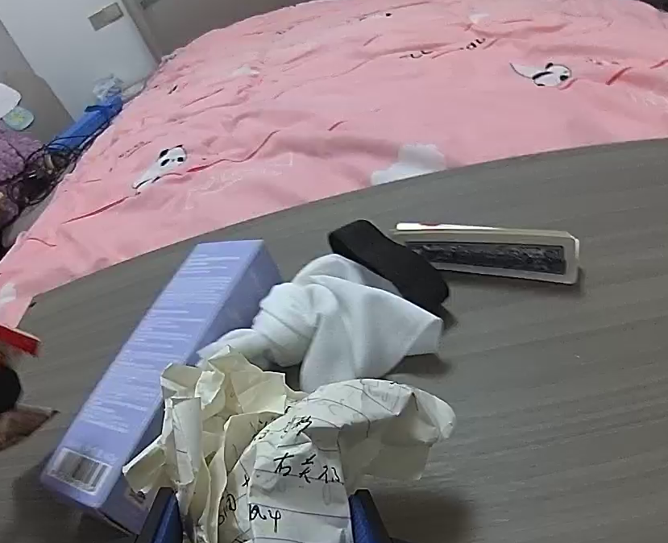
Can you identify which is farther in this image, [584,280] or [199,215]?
[199,215]

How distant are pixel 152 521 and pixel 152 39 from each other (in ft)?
7.653

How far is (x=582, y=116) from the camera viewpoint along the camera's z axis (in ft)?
1.477

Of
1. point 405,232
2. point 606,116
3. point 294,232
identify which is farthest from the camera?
point 606,116

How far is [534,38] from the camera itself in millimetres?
711

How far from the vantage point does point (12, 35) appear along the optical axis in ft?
6.601

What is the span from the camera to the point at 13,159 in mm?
1243

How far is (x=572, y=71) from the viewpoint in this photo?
0.555 metres

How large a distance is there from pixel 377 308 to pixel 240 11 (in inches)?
83.29

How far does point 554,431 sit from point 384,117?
0.462m

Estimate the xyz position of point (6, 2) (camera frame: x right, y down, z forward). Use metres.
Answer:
(-1.579, -1.532, 1.895)

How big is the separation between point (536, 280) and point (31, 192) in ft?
4.811

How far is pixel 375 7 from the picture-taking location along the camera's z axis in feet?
4.510

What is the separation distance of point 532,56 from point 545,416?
0.633 m

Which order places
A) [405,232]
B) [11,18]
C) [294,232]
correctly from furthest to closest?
[11,18]
[294,232]
[405,232]

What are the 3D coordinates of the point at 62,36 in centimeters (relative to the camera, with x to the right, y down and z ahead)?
(-130.7, -130.0, 208.2)

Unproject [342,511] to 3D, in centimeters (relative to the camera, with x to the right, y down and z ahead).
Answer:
(0.3, 5.3, 10.1)

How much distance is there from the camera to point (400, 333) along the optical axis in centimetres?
18.8

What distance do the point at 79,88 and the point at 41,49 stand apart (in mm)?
322

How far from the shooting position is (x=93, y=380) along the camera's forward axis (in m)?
0.255

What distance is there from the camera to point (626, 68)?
50.0 centimetres

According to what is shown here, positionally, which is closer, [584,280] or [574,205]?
[584,280]

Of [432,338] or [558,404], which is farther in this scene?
[432,338]
